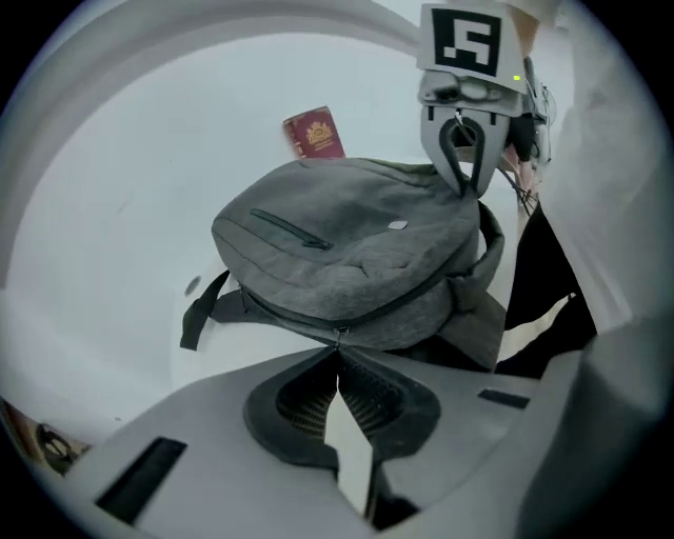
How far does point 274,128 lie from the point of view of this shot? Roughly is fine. about 15 inches
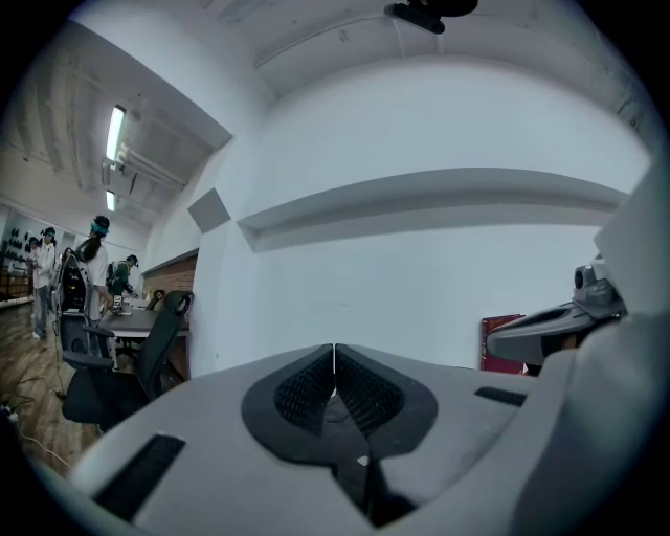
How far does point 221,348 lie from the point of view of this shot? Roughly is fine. about 25 inches
